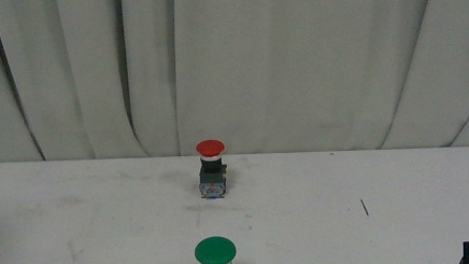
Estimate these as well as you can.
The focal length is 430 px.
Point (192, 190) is 0mm above the table.
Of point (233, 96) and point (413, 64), point (233, 96) is lower.
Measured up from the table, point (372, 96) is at 102mm.
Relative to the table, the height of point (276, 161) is 0mm.
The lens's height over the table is 335mm.
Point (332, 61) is 160mm above the table.
